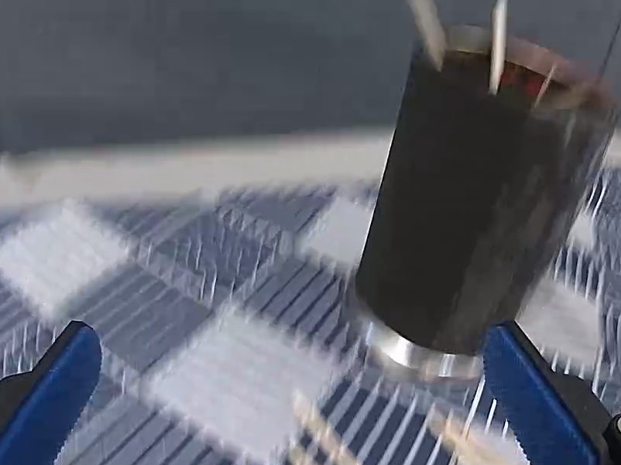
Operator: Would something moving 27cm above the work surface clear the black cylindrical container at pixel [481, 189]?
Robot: Yes
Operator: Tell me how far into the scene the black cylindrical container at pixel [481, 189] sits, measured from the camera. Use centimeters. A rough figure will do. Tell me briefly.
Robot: Maybe 19cm.
